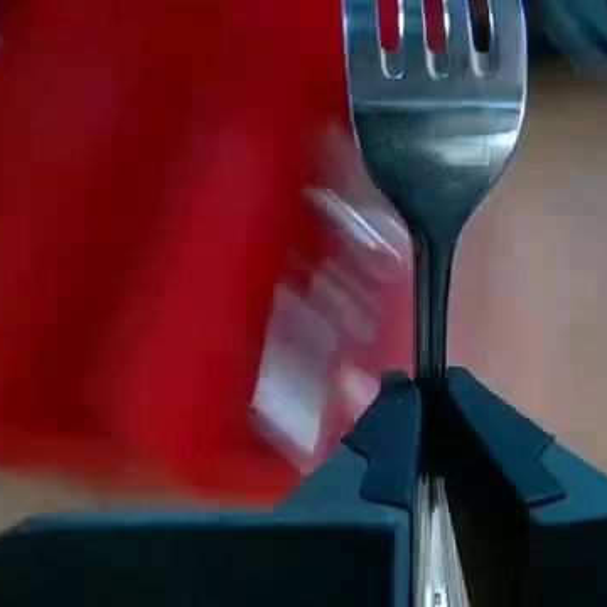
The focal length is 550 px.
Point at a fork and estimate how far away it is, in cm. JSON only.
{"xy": [435, 100], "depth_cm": 9.4}
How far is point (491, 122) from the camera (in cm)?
9.5
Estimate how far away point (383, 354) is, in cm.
28.5
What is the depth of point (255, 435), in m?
0.260
